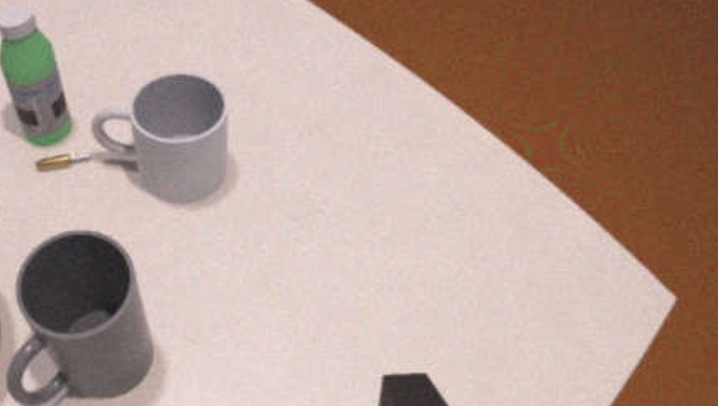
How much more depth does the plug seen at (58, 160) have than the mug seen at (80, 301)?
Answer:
about 87 millimeters
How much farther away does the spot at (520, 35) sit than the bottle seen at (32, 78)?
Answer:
about 1773 millimeters
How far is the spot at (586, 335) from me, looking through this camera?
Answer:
about 498 millimeters
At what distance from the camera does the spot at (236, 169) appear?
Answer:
about 528 millimeters
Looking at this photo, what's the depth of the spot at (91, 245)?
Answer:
about 353 millimeters
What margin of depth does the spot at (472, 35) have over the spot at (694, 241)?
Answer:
about 355 millimeters
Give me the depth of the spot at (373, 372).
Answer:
about 444 millimeters
